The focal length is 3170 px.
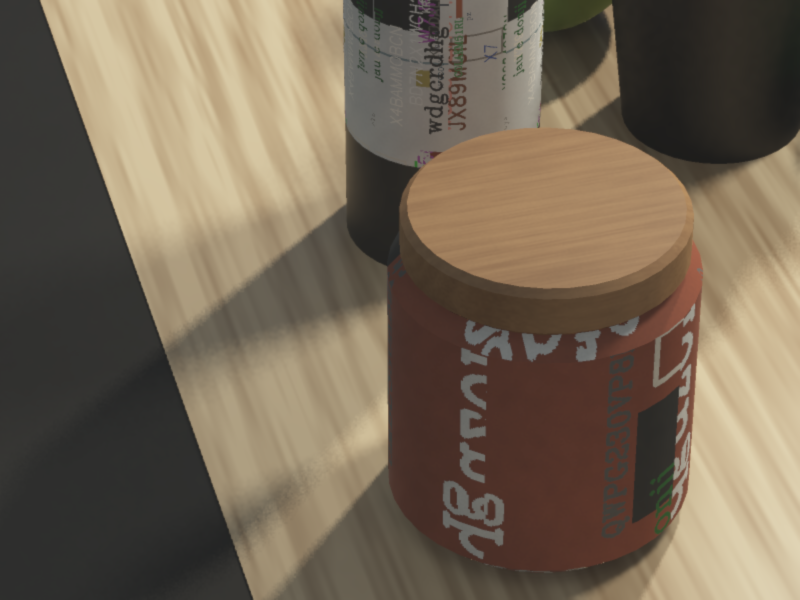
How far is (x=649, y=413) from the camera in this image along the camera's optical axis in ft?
2.74

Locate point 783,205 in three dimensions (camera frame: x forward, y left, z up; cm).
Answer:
(100.3, -12.1, 3.0)

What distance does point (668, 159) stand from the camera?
102.3 cm

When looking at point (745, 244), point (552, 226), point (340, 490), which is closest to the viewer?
point (552, 226)

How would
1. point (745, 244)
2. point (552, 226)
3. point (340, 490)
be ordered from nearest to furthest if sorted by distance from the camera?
point (552, 226)
point (340, 490)
point (745, 244)

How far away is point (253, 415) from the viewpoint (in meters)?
0.92

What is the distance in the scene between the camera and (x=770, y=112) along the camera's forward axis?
1.01m

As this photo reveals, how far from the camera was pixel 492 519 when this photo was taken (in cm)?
84.7

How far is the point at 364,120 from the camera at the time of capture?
3.122 ft

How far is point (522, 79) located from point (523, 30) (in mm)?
17

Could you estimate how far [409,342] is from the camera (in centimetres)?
83.4

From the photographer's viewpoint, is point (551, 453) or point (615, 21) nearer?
point (551, 453)

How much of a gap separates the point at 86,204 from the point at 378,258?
9.8 centimetres

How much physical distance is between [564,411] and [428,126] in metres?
0.15

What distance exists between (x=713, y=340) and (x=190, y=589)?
18.6 cm

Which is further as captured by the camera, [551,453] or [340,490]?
[340,490]

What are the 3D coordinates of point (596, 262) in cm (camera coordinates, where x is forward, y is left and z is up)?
(81.4, -5.1, 1.0)

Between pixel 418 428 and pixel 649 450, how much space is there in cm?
6.2

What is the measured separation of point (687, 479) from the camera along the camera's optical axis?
2.876 ft

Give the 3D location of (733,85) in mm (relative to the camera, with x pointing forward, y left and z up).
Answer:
(999, -105, 68)

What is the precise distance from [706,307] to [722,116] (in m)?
0.08

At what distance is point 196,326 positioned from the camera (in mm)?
952
